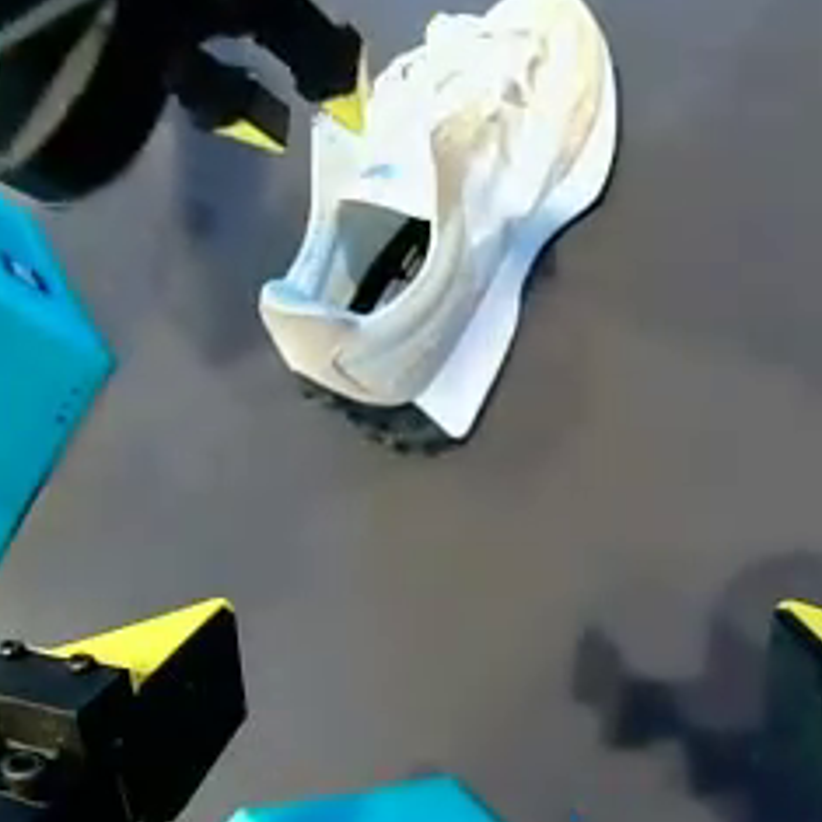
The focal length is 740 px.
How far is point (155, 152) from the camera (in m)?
0.645
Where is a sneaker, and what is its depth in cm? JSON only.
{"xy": [445, 197], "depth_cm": 33.0}
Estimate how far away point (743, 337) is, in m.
0.347
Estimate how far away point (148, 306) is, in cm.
54.9
